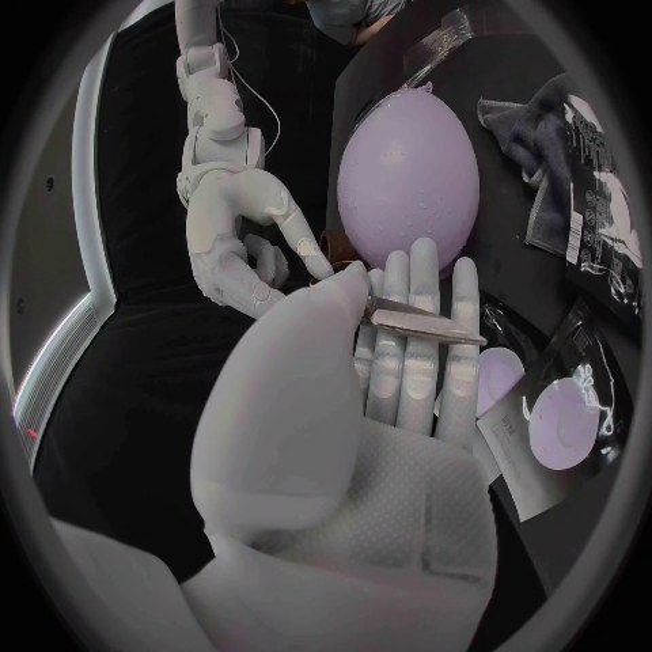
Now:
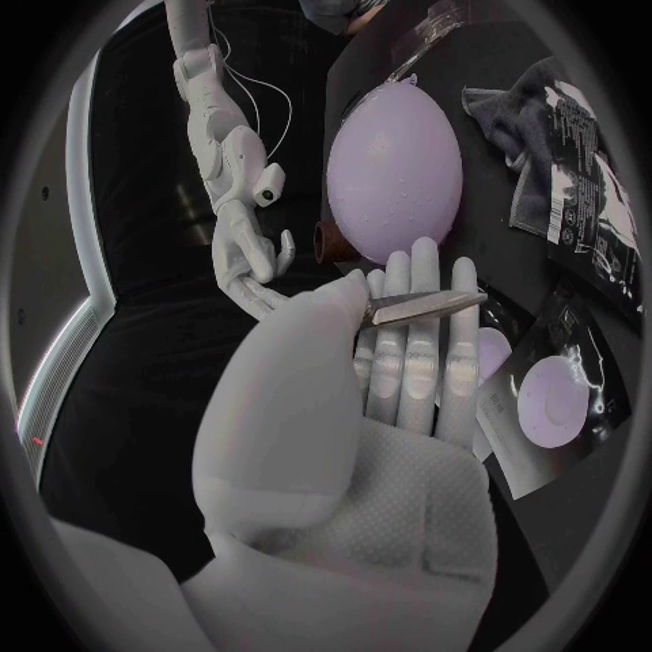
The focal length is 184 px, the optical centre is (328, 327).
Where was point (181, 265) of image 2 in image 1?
[185, 268]
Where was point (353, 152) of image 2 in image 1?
[368, 159]
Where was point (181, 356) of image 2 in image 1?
[182, 360]
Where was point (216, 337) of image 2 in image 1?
[218, 342]
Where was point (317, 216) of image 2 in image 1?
[322, 225]
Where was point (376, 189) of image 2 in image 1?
[392, 199]
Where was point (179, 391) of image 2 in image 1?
[179, 395]
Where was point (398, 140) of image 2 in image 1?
[416, 148]
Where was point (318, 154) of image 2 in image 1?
[325, 162]
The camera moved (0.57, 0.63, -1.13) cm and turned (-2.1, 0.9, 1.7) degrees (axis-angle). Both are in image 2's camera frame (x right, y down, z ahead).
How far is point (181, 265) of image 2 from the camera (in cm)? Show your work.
In image 1: (185, 268)
Lens distortion: too large to triangulate
Estimated depth ≈ 101.0 cm
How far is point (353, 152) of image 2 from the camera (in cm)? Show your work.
In image 1: (368, 159)
Lens distortion: too large to triangulate
Estimated depth ≈ 13.4 cm
